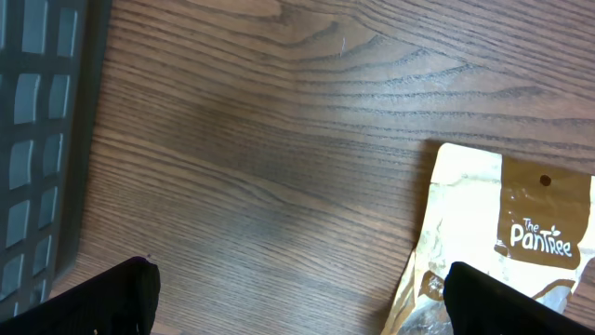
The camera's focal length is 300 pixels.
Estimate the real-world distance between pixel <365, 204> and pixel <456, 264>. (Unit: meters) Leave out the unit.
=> 0.142
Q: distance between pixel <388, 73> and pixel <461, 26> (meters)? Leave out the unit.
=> 0.056
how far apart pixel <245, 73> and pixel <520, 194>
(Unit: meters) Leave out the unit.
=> 0.204
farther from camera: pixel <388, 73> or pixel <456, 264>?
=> pixel <388, 73>
